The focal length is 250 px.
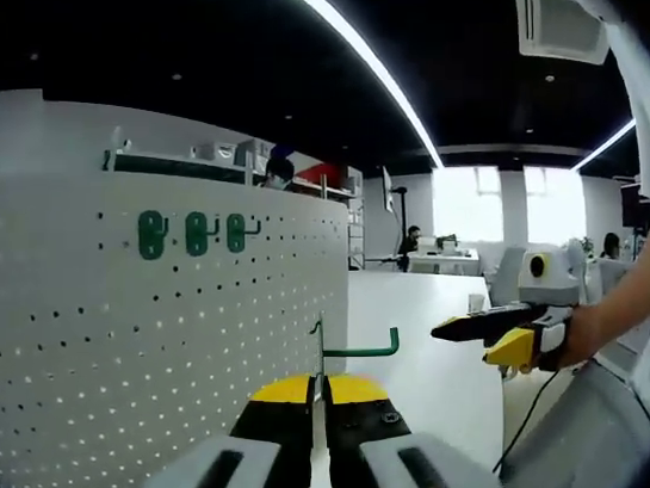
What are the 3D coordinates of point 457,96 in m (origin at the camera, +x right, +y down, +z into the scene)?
(1.841, -2.061, 2.704)

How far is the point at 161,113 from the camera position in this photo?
2.165 metres

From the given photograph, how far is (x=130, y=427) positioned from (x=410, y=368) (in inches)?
22.20

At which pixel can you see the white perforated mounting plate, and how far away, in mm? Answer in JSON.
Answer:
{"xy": [109, 359], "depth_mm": 144}

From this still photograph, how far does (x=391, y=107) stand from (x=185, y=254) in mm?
3719

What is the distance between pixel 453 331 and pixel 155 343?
0.299 m

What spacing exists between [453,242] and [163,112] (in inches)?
175.49

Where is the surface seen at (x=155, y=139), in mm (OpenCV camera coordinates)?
(-1838, -1189, 2146)

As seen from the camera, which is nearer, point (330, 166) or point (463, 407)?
point (463, 407)

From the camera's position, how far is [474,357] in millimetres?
525

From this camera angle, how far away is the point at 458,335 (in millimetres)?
225

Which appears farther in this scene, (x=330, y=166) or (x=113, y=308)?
(x=330, y=166)

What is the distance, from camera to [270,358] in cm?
32.1

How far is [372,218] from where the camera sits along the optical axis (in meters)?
5.447

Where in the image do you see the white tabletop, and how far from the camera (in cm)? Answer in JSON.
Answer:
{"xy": [407, 323], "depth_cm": 82.7}

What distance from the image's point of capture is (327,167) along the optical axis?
4800 mm

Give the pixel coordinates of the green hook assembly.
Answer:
(371, 352)

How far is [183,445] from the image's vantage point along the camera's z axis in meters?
0.188

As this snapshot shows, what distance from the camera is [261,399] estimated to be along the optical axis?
78mm

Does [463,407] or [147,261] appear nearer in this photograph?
[147,261]
